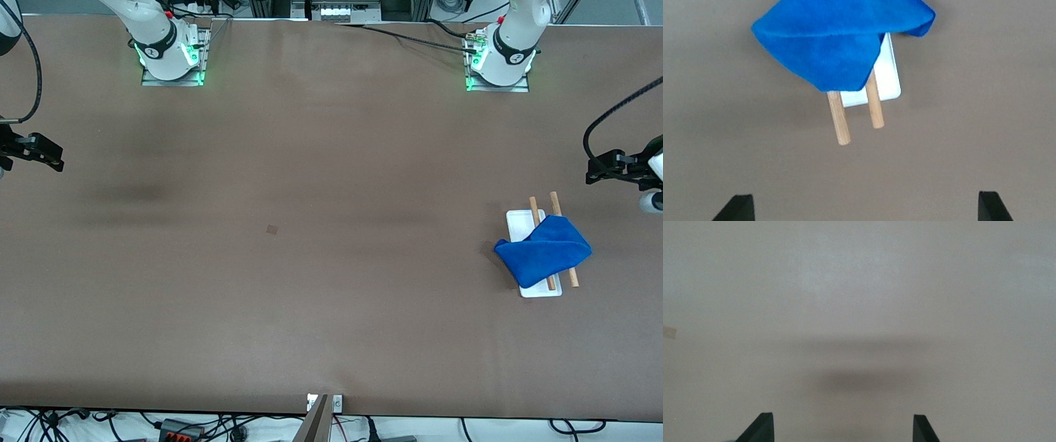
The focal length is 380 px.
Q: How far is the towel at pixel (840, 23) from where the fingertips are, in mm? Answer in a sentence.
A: The gap from the gripper tips to the towel at pixel (840, 23) is around 263 millimetres.
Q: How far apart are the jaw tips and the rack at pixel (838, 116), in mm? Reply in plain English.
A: Straight-line range from the fingertips to the rack at pixel (838, 116): 277 millimetres.
